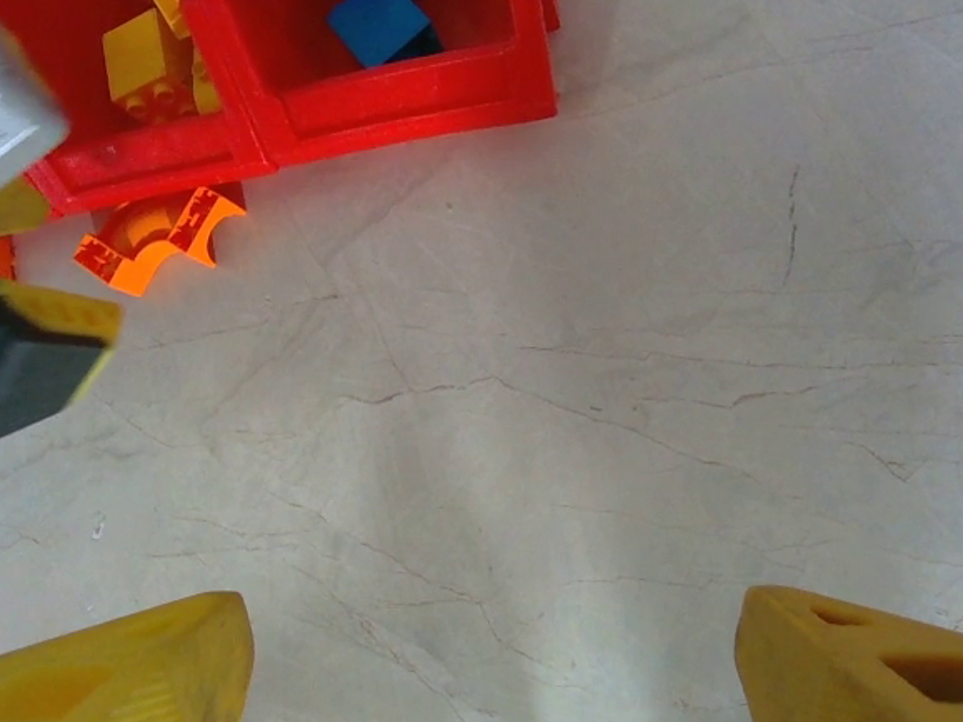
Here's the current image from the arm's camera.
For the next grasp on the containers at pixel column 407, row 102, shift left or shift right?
left

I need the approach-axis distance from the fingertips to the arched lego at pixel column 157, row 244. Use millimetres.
236

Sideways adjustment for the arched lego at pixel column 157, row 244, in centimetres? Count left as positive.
16

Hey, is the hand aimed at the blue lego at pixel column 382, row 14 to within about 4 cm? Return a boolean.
false

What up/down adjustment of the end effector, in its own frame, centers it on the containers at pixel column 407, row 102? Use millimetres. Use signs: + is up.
57

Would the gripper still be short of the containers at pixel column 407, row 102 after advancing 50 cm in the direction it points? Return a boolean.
false

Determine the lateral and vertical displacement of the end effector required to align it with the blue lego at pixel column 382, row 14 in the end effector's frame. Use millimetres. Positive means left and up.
(43, 89)

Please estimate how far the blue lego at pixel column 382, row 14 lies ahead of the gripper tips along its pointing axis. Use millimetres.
231

